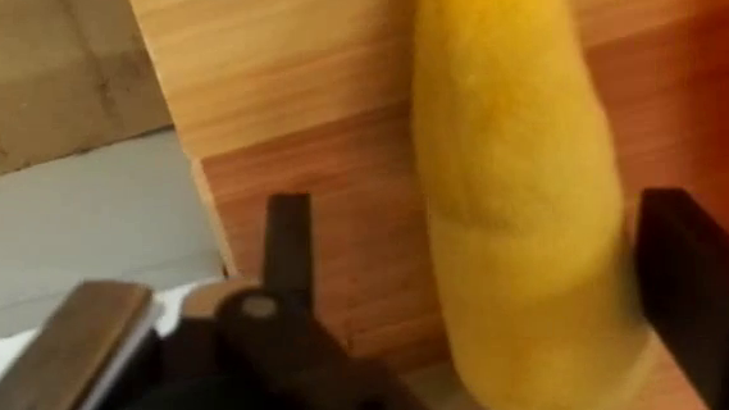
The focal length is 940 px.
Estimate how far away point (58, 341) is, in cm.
11.3
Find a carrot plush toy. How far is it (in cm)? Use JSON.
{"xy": [513, 131], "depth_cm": 14.8}
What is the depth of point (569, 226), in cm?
15.2
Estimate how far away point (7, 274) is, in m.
0.225
